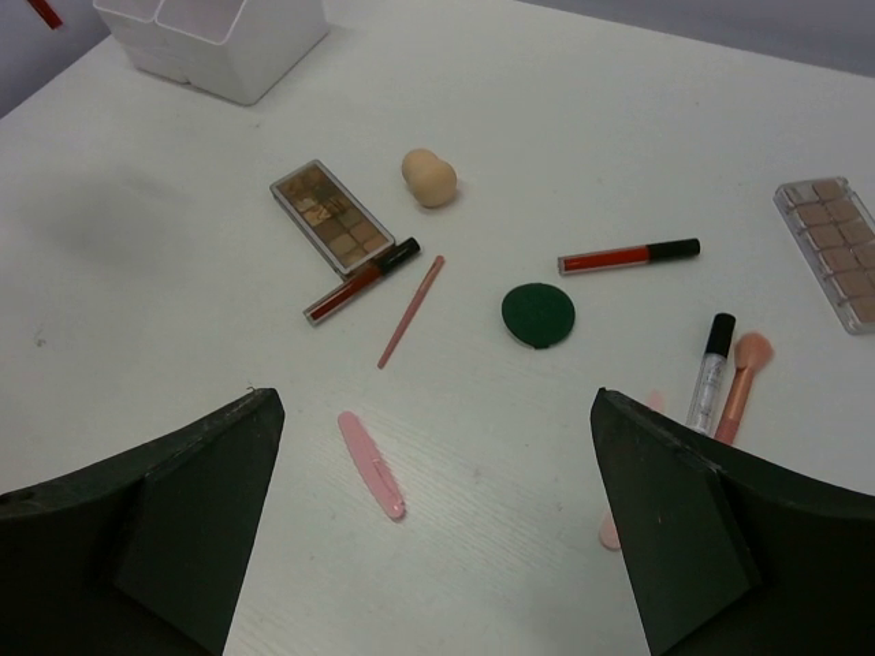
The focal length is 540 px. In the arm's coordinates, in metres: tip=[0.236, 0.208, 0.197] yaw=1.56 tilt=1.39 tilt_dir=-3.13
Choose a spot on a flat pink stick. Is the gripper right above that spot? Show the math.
Flat pink stick: at (372, 466)
Going straight down, the gripper lands at: (472, 532)
Gap right in the picture: about -0.061 m
Gap up in the picture: about 0.039 m
Picture right, in the arm's axes = (cos(yaw), sin(yaw)) = (cos(1.56), sin(1.56)) = (0.011, 1.000)
Picture up, in the arm's axes = (-sin(yaw), cos(yaw)) = (-1.000, 0.011)
Move = gap right * picture right + gap up * picture up = -0.061 * (0.011, 1.000) + 0.039 * (-1.000, 0.011) = (-0.040, -0.061) m
Goal = tip + move = (0.236, 0.208) + (-0.040, -0.061) = (0.196, 0.147) m
Distance to move = sqrt((-0.040)^2 + (-0.061)^2) = 0.073 m
Lined up (within 0.02 m)? 0.073 >= 0.02, so no
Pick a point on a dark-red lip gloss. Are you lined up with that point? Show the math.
Dark-red lip gloss: at (362, 280)
Going straight down, the gripper lands at: (472, 532)
Gap right in the picture: about -0.077 m
Gap up in the picture: about 0.180 m
Picture right, in the arm's axes = (cos(yaw), sin(yaw)) = (cos(1.56), sin(1.56)) = (0.011, 1.000)
Picture up, in the arm's axes = (-sin(yaw), cos(yaw)) = (-1.000, 0.011)
Move = gap right * picture right + gap up * picture up = -0.077 * (0.011, 1.000) + 0.180 * (-1.000, 0.011) = (-0.181, -0.075) m
Goal = tip + move = (0.236, 0.208) + (-0.181, -0.075) = (0.055, 0.133) m
Distance to move = sqrt((-0.181)^2 + (-0.075)^2) = 0.196 m
Lined up (within 0.02 m)? 0.196 >= 0.02, so no
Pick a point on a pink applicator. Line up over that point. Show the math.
Pink applicator: at (745, 373)
Going straight down, the gripper lands at: (472, 532)
Gap right in the picture: about 0.178 m
Gap up in the picture: about 0.091 m
Picture right, in the arm's axes = (cos(yaw), sin(yaw)) = (cos(1.56), sin(1.56)) = (0.011, 1.000)
Picture up, in the arm's axes = (-sin(yaw), cos(yaw)) = (-1.000, 0.011)
Move = gap right * picture right + gap up * picture up = 0.178 * (0.011, 1.000) + 0.091 * (-1.000, 0.011) = (-0.089, 0.179) m
Goal = tip + move = (0.236, 0.208) + (-0.089, 0.179) = (0.147, 0.387) m
Distance to move = sqrt((-0.089)^2 + 0.179^2) = 0.200 m
Lined up before the move (within 0.02 m)? 0.200 >= 0.02, so no
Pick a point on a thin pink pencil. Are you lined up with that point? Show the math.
Thin pink pencil: at (412, 312)
Going straight down, the gripper lands at: (472, 532)
Gap right in the picture: about -0.040 m
Gap up in the picture: about 0.155 m
Picture right, in the arm's axes = (cos(yaw), sin(yaw)) = (cos(1.56), sin(1.56)) = (0.011, 1.000)
Picture up, in the arm's axes = (-sin(yaw), cos(yaw)) = (-1.000, 0.011)
Move = gap right * picture right + gap up * picture up = -0.040 * (0.011, 1.000) + 0.155 * (-1.000, 0.011) = (-0.155, -0.038) m
Goal = tip + move = (0.236, 0.208) + (-0.155, -0.038) = (0.081, 0.170) m
Distance to move = sqrt((-0.155)^2 + (-0.038)^2) = 0.160 m
Lined up (within 0.02 m)? 0.160 >= 0.02, so no
